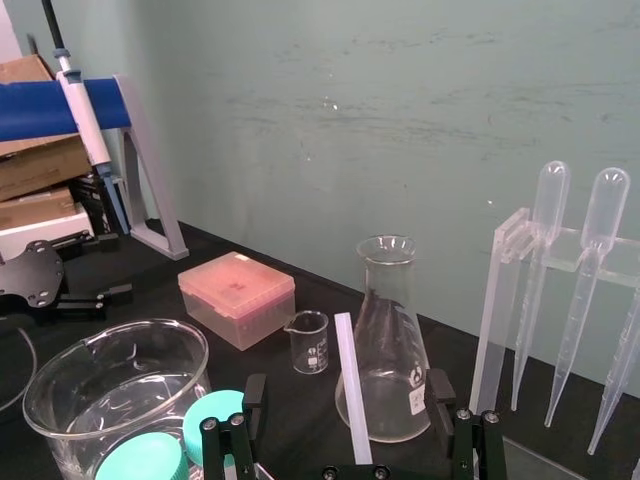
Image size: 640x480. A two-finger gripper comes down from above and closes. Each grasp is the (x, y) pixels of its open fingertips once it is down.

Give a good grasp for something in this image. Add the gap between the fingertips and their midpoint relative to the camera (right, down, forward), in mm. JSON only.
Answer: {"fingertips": [[276, 350], [339, 344]], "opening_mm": 62, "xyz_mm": [-15, 99, 387]}

